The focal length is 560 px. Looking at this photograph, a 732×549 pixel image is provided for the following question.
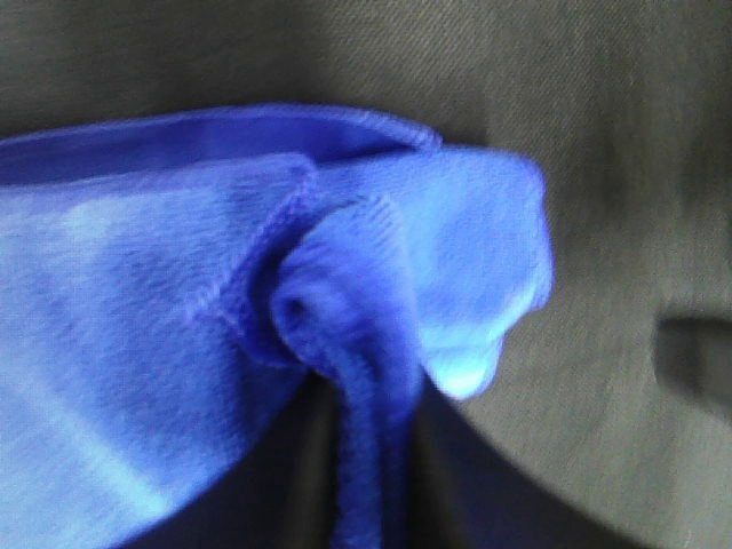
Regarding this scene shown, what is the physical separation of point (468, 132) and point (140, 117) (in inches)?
4.11

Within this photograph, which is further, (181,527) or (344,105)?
(344,105)

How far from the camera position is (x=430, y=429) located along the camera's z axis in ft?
0.28

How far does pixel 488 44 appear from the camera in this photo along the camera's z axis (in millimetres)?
191

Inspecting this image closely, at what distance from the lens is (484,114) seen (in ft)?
0.64

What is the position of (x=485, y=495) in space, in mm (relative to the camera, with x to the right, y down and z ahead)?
(15, 30, 70)

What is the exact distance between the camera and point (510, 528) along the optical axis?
0.203 ft

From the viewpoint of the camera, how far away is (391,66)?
17.9 cm

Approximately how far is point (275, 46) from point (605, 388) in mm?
197

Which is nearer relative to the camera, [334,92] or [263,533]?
[263,533]

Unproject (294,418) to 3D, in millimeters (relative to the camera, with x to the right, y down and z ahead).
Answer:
(-11, 27, 90)

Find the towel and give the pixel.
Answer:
(173, 321)

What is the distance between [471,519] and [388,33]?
0.15 meters

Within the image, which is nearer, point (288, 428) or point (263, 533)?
point (263, 533)

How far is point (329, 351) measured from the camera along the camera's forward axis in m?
0.11

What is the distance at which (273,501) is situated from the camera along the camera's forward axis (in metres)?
0.07

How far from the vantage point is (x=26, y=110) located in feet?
0.47
